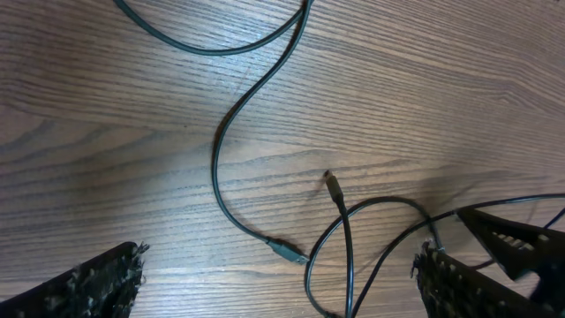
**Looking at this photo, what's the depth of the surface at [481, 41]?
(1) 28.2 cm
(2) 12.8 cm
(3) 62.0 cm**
1

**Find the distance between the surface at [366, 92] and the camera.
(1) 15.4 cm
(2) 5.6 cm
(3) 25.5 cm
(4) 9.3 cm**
3

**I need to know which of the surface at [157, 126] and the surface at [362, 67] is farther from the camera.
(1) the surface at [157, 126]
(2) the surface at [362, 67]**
2

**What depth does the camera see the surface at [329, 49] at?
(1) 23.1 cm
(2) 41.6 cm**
1

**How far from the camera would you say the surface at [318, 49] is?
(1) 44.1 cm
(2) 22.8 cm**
2

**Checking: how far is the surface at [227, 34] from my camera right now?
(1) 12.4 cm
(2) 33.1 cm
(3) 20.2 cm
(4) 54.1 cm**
3

